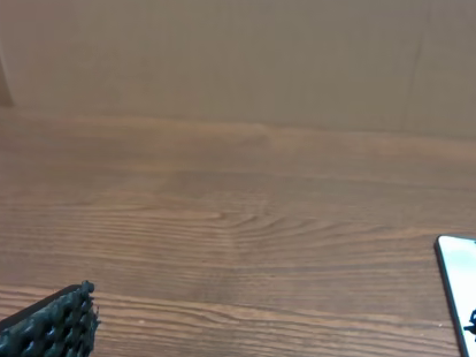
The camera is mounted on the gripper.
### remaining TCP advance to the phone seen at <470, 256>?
The phone seen at <470, 256>: 8.2 in.

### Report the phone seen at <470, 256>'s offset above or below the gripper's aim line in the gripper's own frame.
Shift 5.9 in down.

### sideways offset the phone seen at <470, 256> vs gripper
7.2 in right, approximately.

